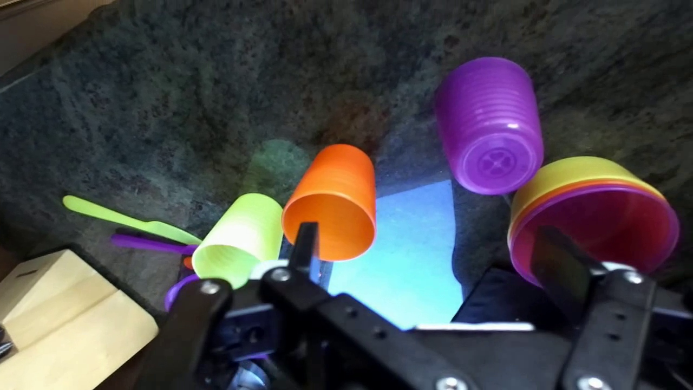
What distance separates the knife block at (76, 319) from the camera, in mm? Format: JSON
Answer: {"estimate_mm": 501}
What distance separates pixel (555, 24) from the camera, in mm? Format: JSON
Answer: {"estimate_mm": 273}
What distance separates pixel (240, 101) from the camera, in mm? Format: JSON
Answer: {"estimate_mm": 348}
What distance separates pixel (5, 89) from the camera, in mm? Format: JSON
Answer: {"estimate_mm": 378}
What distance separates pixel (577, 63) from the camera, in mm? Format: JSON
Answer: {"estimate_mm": 287}
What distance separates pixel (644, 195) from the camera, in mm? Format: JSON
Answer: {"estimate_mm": 286}
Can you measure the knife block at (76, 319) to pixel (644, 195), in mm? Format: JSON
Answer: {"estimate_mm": 616}
